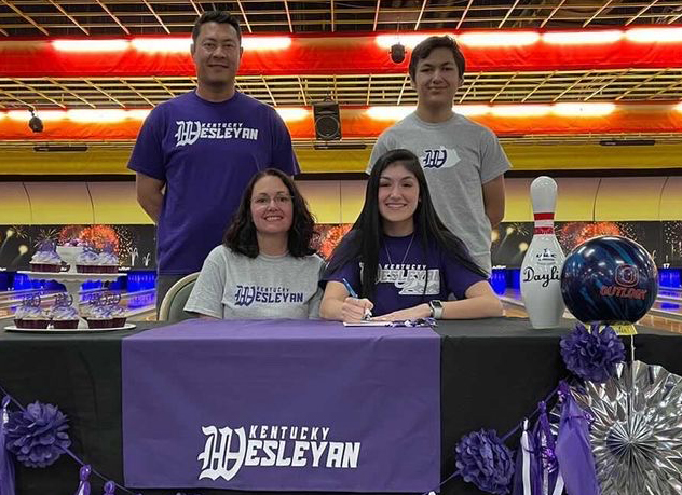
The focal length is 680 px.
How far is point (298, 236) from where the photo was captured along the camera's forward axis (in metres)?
2.07

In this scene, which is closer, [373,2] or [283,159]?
[283,159]

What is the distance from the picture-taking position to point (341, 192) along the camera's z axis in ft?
37.3

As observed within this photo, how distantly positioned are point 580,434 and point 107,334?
946 millimetres

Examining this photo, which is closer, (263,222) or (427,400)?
(427,400)

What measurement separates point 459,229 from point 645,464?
1.25m

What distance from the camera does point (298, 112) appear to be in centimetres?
875

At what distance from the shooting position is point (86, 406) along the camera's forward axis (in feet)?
4.37

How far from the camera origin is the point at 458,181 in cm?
240

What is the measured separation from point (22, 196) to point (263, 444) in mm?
11487

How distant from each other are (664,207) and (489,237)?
10.0 metres

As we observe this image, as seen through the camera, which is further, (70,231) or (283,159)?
(70,231)

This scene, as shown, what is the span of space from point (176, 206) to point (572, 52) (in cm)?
448

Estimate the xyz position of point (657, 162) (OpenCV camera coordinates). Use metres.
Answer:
(4.88, -1.31, 10.43)

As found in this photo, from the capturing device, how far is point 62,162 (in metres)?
10.6

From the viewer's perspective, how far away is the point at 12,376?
1.34 meters

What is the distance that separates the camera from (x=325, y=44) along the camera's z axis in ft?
19.3

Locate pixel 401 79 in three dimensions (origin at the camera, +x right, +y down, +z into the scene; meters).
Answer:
(0.69, -1.90, 7.66)

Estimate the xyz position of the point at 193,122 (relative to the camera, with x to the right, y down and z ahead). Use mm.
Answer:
(-518, -440, 2381)

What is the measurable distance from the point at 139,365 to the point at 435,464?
1.97 ft

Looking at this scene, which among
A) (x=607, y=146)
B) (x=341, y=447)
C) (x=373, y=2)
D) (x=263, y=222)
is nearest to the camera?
(x=341, y=447)

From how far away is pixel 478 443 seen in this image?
1269 mm

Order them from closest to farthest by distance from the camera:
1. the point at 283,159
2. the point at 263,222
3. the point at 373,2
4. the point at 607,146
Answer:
the point at 263,222 → the point at 283,159 → the point at 373,2 → the point at 607,146
